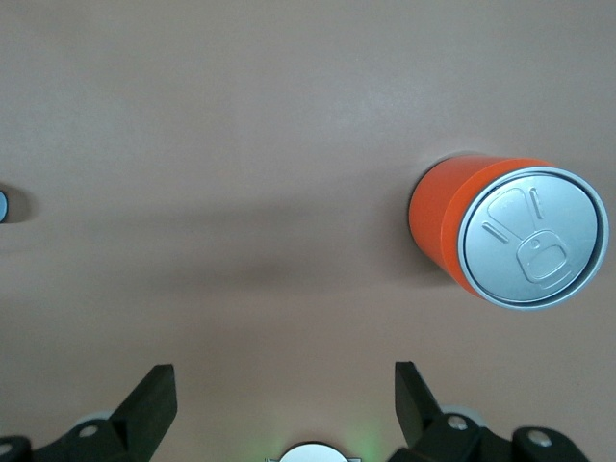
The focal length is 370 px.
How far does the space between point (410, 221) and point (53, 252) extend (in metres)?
0.614

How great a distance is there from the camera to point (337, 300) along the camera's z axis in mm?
650

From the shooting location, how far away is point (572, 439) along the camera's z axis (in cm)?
69.5

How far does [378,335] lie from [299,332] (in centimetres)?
14.1

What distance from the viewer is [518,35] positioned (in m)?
0.549

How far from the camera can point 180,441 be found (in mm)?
726

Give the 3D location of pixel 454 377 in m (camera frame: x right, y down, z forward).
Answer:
(0.264, 0.265, 0.676)

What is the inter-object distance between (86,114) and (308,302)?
47.8 cm

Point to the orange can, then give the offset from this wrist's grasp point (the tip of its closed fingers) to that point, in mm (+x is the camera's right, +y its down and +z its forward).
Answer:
(500, 232), offset (221, -60, 248)

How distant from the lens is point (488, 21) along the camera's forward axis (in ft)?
1.791

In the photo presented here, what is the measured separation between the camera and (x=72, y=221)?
633 millimetres

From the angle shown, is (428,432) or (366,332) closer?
(428,432)

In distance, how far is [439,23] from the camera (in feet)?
1.799

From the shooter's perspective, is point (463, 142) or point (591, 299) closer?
point (463, 142)

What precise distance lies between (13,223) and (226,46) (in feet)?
1.553

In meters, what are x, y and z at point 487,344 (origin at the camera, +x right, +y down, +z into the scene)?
(0.316, 0.199, 0.660)

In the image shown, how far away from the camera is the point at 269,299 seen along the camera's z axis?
0.654 m

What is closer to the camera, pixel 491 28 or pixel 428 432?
pixel 428 432
